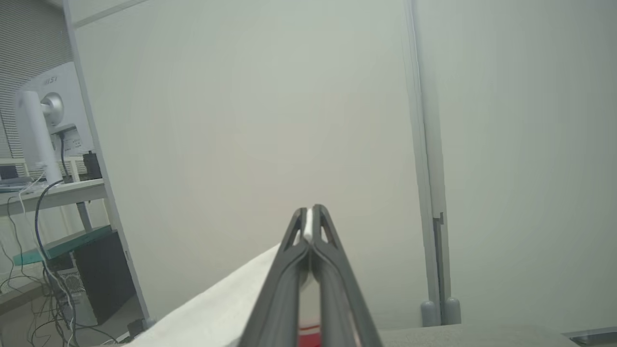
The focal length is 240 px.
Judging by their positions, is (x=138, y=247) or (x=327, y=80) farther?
(x=138, y=247)

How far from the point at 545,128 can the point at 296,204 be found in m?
0.649

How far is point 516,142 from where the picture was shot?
22.33 inches

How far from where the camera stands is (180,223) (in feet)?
2.410

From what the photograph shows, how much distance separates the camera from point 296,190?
674 millimetres

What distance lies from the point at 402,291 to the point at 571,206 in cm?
49.2

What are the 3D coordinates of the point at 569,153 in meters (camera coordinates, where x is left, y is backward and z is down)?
(-0.641, -0.553, -0.097)

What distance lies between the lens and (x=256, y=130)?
647 millimetres

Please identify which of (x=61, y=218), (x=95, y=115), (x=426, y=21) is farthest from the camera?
(x=61, y=218)

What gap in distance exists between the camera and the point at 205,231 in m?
0.731

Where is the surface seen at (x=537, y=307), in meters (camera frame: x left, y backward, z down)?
(-0.670, -0.662, 0.337)

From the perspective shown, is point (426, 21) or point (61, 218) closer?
point (426, 21)

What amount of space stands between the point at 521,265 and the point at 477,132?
395mm

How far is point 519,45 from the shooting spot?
0.516m

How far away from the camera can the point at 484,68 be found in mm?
538

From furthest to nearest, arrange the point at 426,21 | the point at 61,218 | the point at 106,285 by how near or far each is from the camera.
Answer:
the point at 61,218
the point at 106,285
the point at 426,21

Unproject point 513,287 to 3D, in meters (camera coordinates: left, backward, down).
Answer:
(-0.586, -0.657, 0.273)

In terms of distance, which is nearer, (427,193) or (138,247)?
(427,193)

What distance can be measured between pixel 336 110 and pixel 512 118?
42.3 centimetres

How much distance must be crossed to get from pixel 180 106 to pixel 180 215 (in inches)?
12.56

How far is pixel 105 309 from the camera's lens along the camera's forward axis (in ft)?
4.377

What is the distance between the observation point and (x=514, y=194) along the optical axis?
594 millimetres

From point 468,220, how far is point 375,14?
1.875ft
